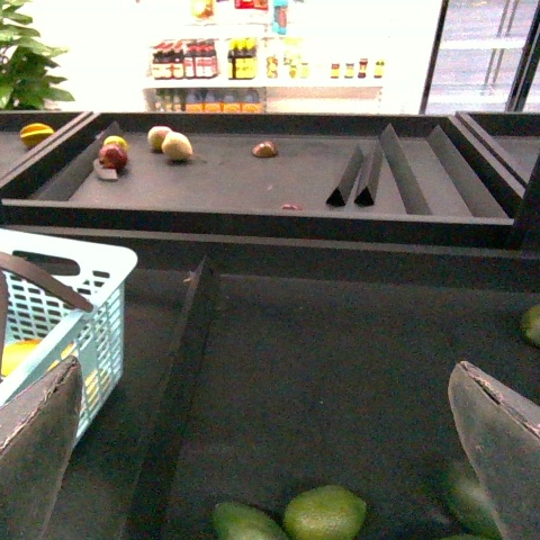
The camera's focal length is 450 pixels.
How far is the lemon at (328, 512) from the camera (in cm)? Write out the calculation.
Real span ~ 7.8 cm
Endpoints: (285, 512), (365, 512)
Apparent span = 365 - 285 = 80 px
Depth = focal length * real span / apparent span = 450 * 7.8 / 80 = 43.9 cm
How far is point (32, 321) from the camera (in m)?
0.58
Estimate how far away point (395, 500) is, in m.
0.48
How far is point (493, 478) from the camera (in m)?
0.09
